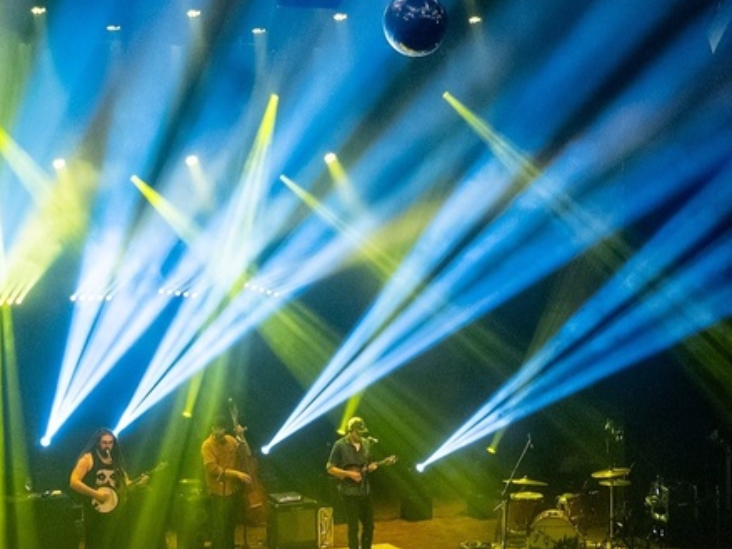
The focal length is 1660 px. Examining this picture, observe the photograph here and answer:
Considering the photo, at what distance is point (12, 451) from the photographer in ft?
50.8

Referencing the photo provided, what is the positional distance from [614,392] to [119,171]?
18.2 ft

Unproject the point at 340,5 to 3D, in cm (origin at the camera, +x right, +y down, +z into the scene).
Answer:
(-17, -188, 1169)

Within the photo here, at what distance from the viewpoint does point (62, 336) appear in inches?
618

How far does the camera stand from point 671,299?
1679cm

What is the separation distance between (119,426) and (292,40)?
13.3 feet

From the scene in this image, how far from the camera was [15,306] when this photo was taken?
15.5 metres

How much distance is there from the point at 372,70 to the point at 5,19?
3639mm

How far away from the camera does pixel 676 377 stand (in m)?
17.1

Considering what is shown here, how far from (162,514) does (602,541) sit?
4181mm

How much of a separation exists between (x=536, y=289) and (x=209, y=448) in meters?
4.26

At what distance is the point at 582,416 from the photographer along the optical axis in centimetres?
1712

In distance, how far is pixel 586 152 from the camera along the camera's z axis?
16869 millimetres

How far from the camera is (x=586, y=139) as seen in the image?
55.3 feet

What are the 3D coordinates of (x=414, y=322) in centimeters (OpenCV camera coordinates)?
(51, 51, 1716)

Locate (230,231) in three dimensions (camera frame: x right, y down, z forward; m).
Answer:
(-1.33, -0.42, 16.40)

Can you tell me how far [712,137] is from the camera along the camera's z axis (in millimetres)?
16616

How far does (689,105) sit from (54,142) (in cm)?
632
